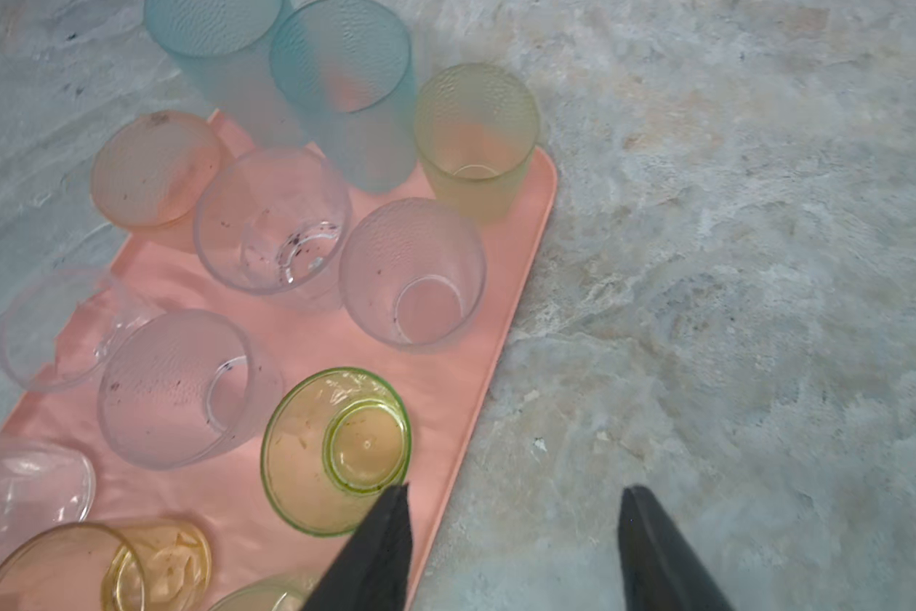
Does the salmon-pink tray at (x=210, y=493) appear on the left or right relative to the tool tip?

left

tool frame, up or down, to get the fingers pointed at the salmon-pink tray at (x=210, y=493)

down

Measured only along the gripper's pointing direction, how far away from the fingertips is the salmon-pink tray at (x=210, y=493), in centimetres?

14.4

